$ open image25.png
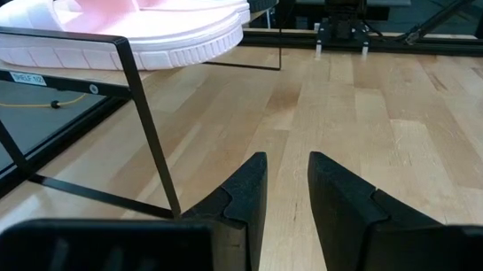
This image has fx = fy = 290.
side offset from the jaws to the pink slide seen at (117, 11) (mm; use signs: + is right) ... -154
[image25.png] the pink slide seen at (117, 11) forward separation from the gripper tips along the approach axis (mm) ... 204
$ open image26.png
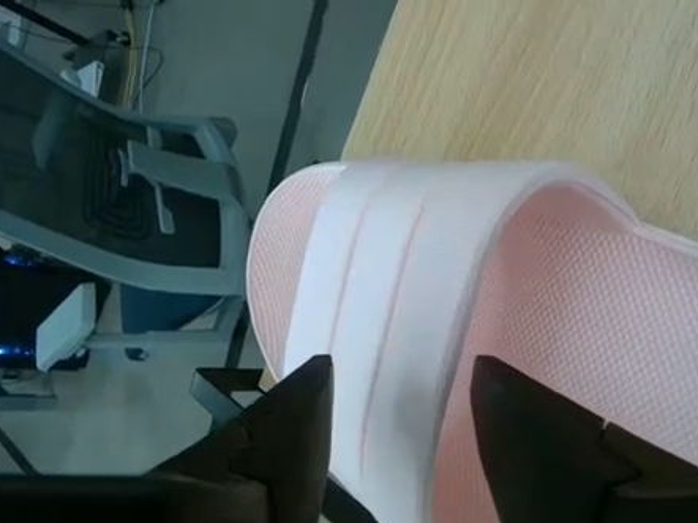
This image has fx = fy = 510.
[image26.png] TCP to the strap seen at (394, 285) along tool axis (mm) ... 14
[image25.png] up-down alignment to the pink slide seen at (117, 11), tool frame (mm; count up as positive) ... 56
